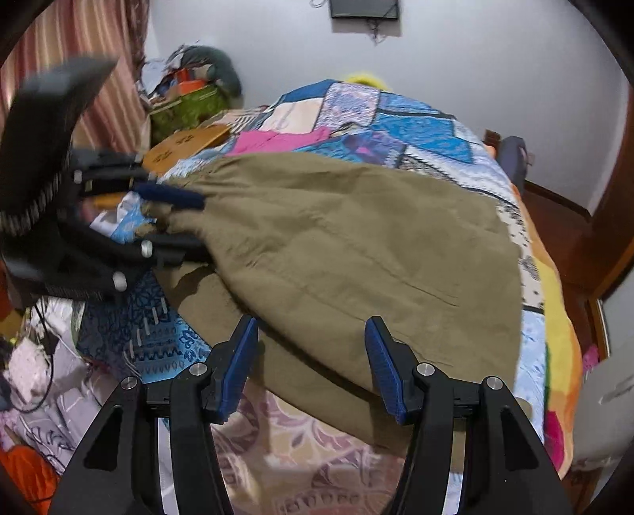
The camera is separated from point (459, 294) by 16.5 cm.
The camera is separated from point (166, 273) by 15.7 cm.
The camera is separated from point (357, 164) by 22.9 cm.
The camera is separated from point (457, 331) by 14.8 cm.
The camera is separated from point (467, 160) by 39.6 cm.
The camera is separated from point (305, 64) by 121.2 cm.
